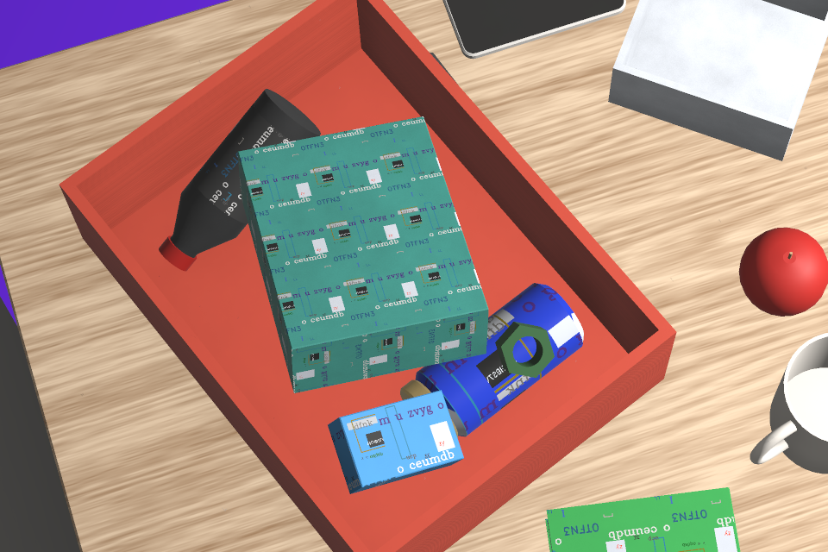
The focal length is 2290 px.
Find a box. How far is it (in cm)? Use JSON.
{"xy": [395, 442], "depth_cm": 175.0}
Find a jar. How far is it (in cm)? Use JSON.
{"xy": [486, 373], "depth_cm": 180.6}
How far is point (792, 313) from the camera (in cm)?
185.3
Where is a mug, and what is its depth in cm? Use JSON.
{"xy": [800, 410], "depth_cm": 185.4}
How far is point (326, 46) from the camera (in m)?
1.922
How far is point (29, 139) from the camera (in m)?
1.956
